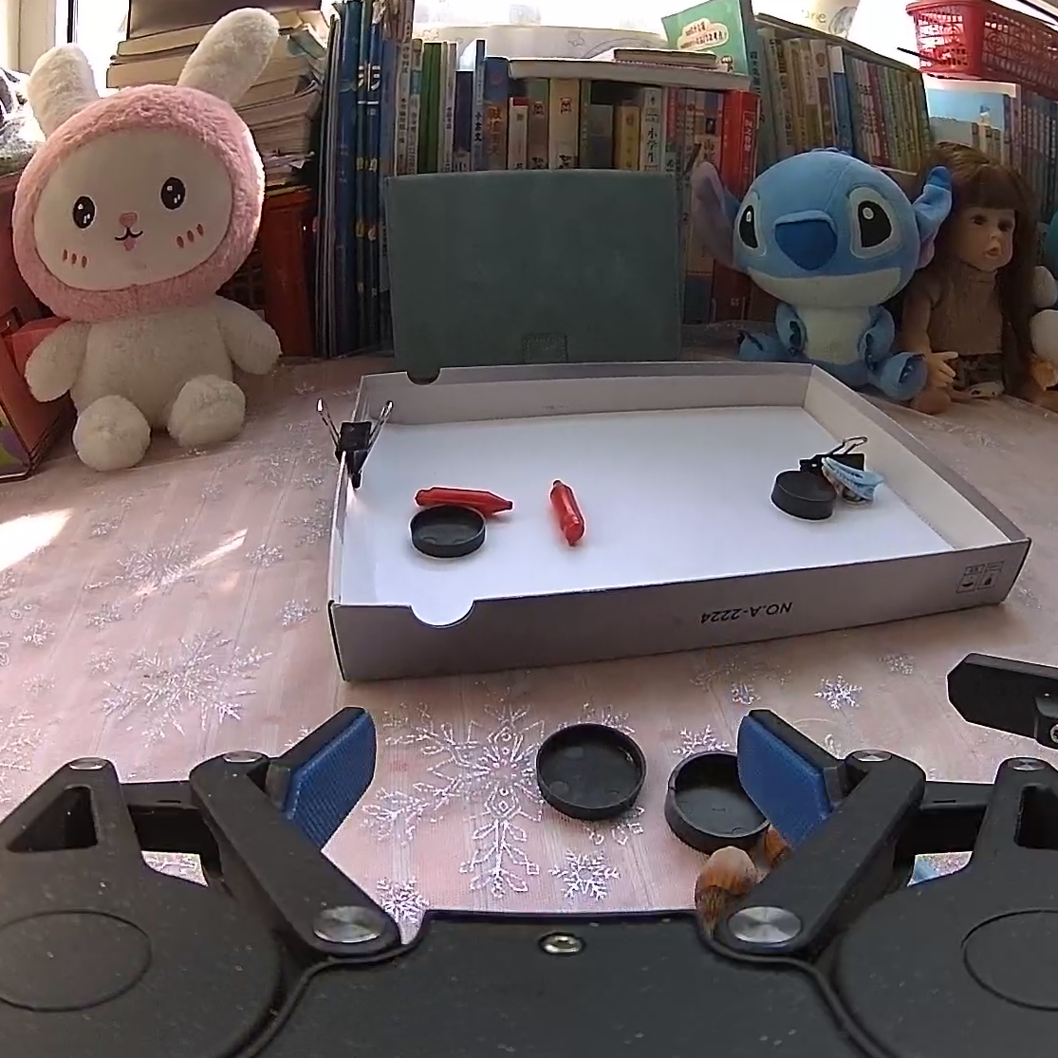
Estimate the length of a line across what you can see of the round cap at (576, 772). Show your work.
Physical size ≈ 3.4 cm
Edges: (536, 772), (644, 772)
Size in the image = 644 - 536 = 108 px
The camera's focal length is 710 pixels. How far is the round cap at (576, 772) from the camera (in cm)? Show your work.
Depth = focal length * physical size / size in the image = 710 * 3.4 / 108 = 22.4 cm
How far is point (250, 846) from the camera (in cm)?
7.2
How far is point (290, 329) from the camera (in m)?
0.50
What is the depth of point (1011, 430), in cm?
48.4
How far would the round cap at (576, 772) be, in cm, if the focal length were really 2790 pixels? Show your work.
Depth = focal length * physical size / size in the image = 2790 * 3.4 / 108 = 87.8 cm
